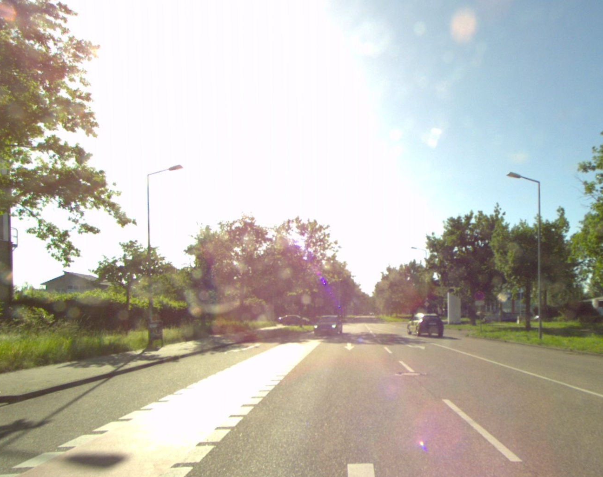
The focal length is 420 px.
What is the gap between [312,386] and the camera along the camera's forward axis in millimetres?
9378

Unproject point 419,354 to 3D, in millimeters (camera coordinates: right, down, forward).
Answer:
(4657, 4506, 15685)

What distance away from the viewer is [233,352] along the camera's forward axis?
1921 centimetres

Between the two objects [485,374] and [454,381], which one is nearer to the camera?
[454,381]

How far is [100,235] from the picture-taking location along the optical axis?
15.1m

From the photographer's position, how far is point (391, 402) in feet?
23.8

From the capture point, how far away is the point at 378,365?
41.5 ft

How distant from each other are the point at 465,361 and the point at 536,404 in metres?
6.70

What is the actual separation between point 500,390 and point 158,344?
55.1ft

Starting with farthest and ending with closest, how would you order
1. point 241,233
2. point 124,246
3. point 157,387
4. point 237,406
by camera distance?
1. point 241,233
2. point 124,246
3. point 157,387
4. point 237,406

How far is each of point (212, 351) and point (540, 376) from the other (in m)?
14.8

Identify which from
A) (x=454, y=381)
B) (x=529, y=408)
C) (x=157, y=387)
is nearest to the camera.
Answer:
(x=529, y=408)

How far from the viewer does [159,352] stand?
18524 mm

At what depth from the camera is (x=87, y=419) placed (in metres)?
7.29

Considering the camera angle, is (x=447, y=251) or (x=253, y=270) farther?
(x=253, y=270)

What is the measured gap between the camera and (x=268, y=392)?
8869 millimetres

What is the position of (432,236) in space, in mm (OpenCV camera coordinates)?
(12491, -161, 39571)

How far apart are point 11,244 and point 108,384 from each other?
20671 millimetres

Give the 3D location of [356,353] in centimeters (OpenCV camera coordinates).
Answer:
(227, 462, 1642)

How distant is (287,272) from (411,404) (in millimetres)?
30299

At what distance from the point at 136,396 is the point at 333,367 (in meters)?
5.67

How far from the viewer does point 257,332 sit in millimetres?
33619
